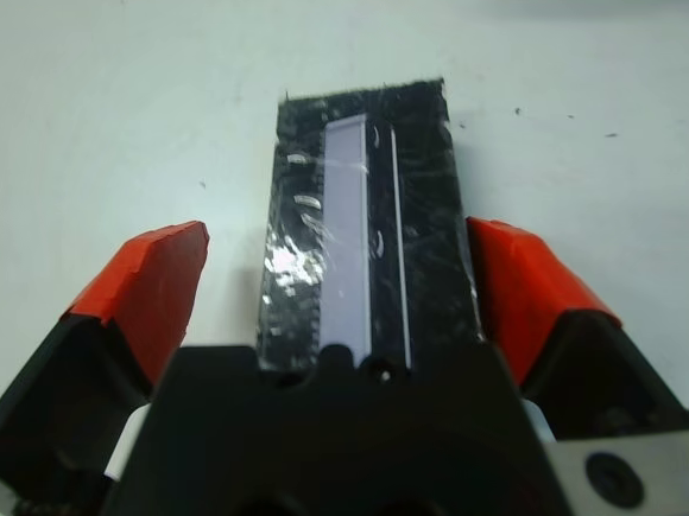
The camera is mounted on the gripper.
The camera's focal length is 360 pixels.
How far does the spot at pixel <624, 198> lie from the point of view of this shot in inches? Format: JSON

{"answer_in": 4.2}

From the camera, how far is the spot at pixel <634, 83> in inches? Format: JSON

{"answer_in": 4.6}

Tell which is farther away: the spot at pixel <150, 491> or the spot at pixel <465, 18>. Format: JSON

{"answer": "spot at pixel <465, 18>"}

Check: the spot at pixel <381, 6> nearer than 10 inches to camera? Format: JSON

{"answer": true}

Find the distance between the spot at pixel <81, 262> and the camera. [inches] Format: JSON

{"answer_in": 5.1}

